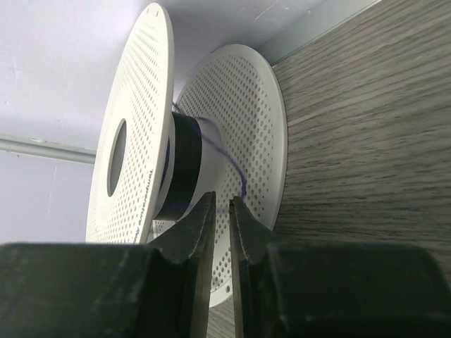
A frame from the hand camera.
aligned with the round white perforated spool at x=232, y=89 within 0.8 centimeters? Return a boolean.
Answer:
False
